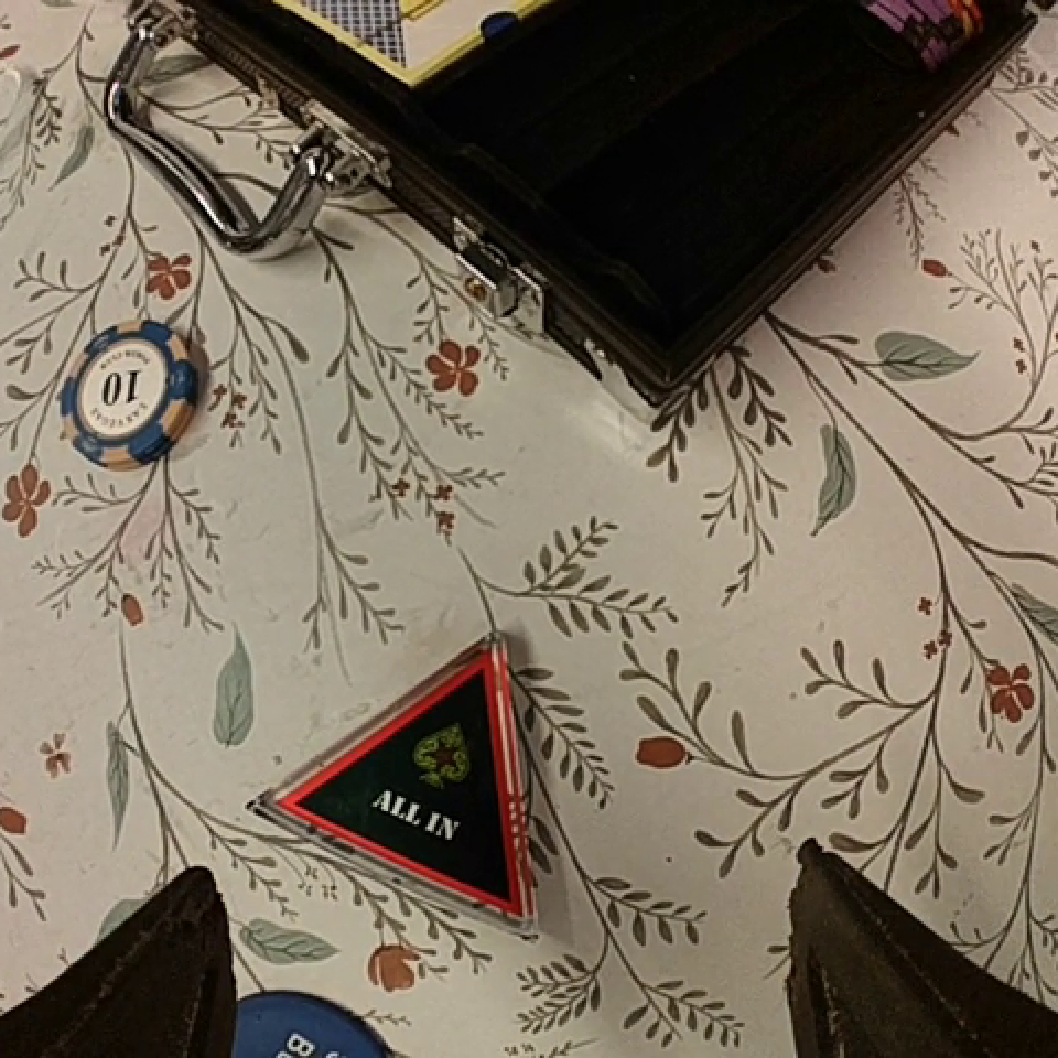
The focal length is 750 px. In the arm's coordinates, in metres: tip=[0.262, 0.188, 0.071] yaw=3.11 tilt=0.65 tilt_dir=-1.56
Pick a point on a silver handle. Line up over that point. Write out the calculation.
Silver handle: at (325, 175)
Where the gripper would land: (519, 824)
Offset right in the image ~ -0.043 m
Offset up in the image ~ 0.149 m
Image right, in the arm's axes = (cos(yaw), sin(yaw)) = (cos(3.11), sin(3.11)) = (-1.000, 0.032)
Image up, in the arm's axes = (-sin(yaw), cos(yaw)) = (-0.032, -1.000)
Move = offset right * image right + offset up * image up = -0.043 * (-1.000, 0.032) + 0.149 * (-0.032, -1.000) = (0.038, -0.150) m
New position = tip + move = (0.262, 0.188) + (0.038, -0.150) = (0.300, 0.038) m
Distance to move = sqrt(0.038**2 + (-0.150)**2) = 0.155 m
Lined up already (within 0.02 m)? 0.155 >= 0.02, so no
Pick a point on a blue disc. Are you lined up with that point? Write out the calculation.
Blue disc: at (281, 1023)
Where the gripper would land: (519, 824)
Offset right in the image ~ -0.058 m
Offset up in the image ~ -0.054 m
Image right, in the arm's axes = (cos(yaw), sin(yaw)) = (cos(3.11), sin(3.11)) = (-1.000, 0.032)
Image up, in the arm's axes = (-sin(yaw), cos(yaw)) = (-0.032, -1.000)
Move = offset right * image right + offset up * image up = -0.058 * (-1.000, 0.032) + (-0.054) * (-0.032, -1.000) = (0.060, 0.052) m
New position = tip + move = (0.262, 0.188) + (0.060, 0.052) = (0.322, 0.240) m
Distance to move = sqrt(0.060**2 + 0.052**2) = 0.079 m
Lined up (within 0.02 m)? 0.079 >= 0.02, so no
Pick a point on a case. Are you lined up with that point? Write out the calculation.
Case: at (633, 166)
Where the gripper would land: (519, 824)
Offset right in the image ~ 0.031 m
Offset up in the image ~ 0.150 m
Image right, in the arm's axes = (cos(yaw), sin(yaw)) = (cos(3.11), sin(3.11)) = (-1.000, 0.032)
Image up, in the arm's axes = (-sin(yaw), cos(yaw)) = (-0.032, -1.000)
Move = offset right * image right + offset up * image up = 0.031 * (-1.000, 0.032) + 0.150 * (-0.032, -1.000) = (-0.036, -0.149) m
New position = tip + move = (0.262, 0.188) + (-0.036, -0.149) = (0.226, 0.039) m
Distance to move = sqrt((-0.036)**2 + (-0.149)**2) = 0.153 m
Lined up (within 0.02 m)? 0.153 >= 0.02, so no
